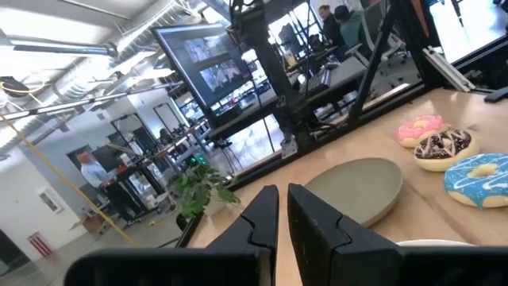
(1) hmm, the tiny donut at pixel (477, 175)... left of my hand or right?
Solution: right
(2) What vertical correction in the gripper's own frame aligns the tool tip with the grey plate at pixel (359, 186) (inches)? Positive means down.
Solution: +6.5
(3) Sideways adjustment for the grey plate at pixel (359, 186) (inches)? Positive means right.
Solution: +6.6
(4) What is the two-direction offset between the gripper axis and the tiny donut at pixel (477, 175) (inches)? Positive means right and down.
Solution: (+10.0, +3.3)
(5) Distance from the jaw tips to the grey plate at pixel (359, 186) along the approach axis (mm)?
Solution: 300
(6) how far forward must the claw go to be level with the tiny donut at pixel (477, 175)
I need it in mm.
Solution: 179
